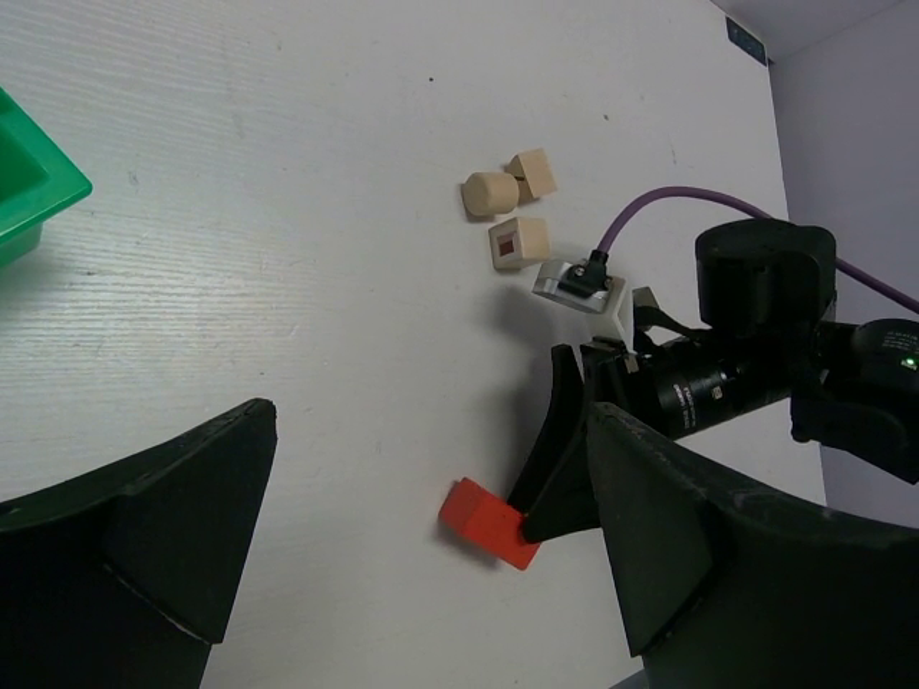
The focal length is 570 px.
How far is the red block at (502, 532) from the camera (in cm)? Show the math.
Real span ~ 6.6 cm
Endpoints: (448, 496), (534, 553)
Span in pixels = sqrt((534 - 448)**2 + (553 - 496)**2) = 103 px
Distance = focal length * real span / span in pixels = 570 * 6.6 / 103 = 36.5 cm
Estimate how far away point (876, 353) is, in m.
0.30
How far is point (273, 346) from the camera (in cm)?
30.3
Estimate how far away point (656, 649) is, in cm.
9.9
